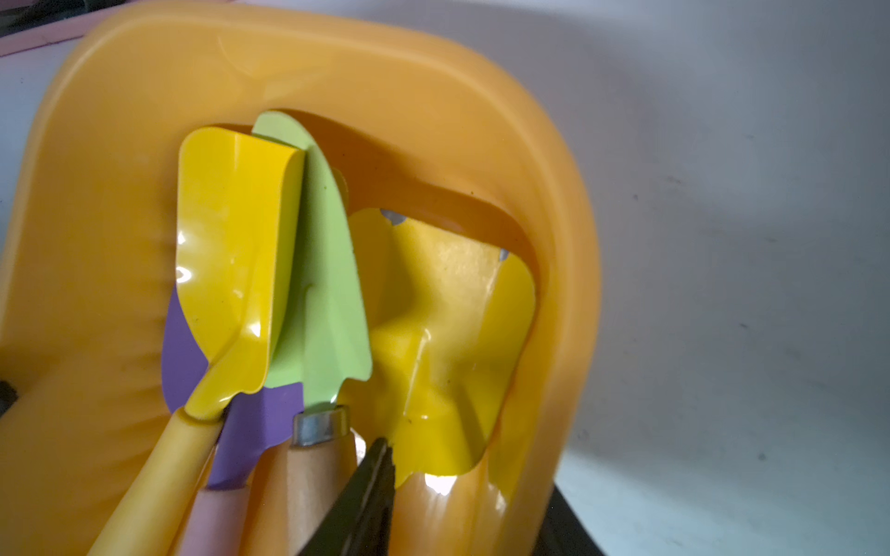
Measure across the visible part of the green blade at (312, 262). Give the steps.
True size ≈ 8.5 cm
Edge pixels: (307, 132), (319, 403)
Apparent size = √((319 − 307)² + (403 − 132)²) = 271 px
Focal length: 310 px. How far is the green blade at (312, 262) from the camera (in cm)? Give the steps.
Depth = focal length × true size ÷ apparent size = 310 × 8.5 ÷ 271 = 9.7 cm
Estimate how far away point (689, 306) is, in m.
0.106
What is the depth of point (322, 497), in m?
0.101
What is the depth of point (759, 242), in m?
0.101
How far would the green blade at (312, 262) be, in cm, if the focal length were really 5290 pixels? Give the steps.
Depth = focal length × true size ÷ apparent size = 5290 × 8.5 ÷ 271 = 165.9 cm
